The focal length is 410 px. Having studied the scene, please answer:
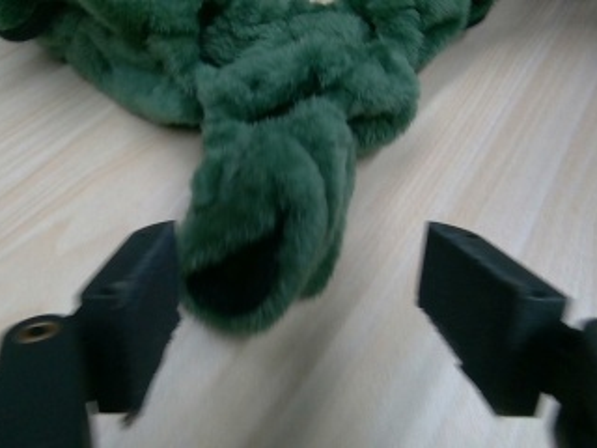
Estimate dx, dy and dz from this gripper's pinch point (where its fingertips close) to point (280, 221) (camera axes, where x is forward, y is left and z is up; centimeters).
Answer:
(1.7, 0.6, 0.8)

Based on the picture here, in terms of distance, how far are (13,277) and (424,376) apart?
0.496ft

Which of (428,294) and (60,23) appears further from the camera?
(60,23)

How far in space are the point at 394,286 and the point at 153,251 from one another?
3.87 inches

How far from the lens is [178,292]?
0.094 metres

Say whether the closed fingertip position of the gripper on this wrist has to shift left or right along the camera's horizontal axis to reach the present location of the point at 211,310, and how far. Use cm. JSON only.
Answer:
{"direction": "left", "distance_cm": 3.0}

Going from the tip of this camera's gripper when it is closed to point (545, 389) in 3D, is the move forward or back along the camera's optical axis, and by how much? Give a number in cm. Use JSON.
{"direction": "back", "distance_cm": 3.9}

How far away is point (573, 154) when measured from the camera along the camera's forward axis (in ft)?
0.626

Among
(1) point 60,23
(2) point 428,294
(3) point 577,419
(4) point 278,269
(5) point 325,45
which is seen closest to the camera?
(3) point 577,419

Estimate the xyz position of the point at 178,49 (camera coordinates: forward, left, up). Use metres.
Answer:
(0.166, 0.051, 0.073)

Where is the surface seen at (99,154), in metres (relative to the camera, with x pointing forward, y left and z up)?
(0.174, 0.089, 0.031)

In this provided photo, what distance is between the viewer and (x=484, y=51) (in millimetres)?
226

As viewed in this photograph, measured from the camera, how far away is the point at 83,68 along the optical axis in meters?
0.191

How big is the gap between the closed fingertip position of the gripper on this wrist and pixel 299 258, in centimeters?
1.5

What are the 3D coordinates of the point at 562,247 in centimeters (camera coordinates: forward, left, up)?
(16.5, -10.2, -0.9)

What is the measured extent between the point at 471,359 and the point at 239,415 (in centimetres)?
7.6

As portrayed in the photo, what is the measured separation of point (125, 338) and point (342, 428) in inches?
3.45

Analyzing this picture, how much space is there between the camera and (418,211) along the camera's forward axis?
0.169 metres

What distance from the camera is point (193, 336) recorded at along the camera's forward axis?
13.7cm

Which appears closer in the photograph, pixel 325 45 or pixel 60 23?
pixel 325 45

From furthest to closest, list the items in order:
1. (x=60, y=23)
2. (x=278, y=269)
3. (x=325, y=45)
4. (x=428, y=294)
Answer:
(x=60, y=23) > (x=325, y=45) > (x=278, y=269) > (x=428, y=294)

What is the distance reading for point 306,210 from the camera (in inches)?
5.00

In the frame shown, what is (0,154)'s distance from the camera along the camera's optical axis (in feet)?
0.558

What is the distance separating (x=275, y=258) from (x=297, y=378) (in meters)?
0.040

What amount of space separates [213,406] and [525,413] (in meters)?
0.088

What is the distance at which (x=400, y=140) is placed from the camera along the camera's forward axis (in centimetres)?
18.8

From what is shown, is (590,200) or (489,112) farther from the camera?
(489,112)
